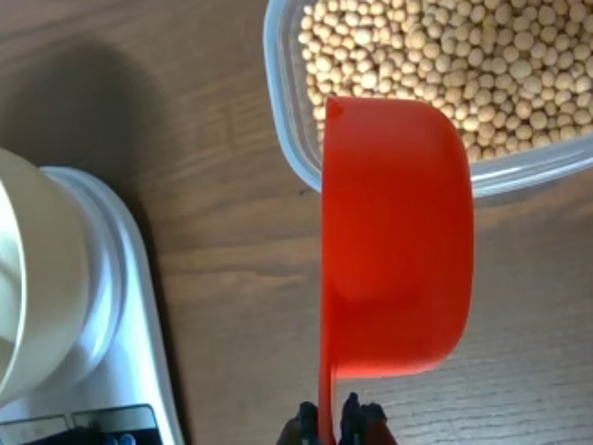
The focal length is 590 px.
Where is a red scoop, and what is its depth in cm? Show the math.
Position in the image: (398, 185)
Opposite edges: (323, 273), (471, 276)
Size in pixels = √((471 - 323)² + (276 - 273)²) = 148 px
Real size ≈ 2.6 cm
Distance from the camera = focal length · real size / size in pixels = 590 · 2.6 / 148 = 10.4 cm
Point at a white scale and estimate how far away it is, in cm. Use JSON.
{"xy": [109, 386], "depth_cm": 36.1}
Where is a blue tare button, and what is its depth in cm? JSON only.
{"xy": [129, 444], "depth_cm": 36.0}
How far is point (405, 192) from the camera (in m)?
0.099
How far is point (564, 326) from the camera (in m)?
0.275
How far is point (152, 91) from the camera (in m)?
0.371
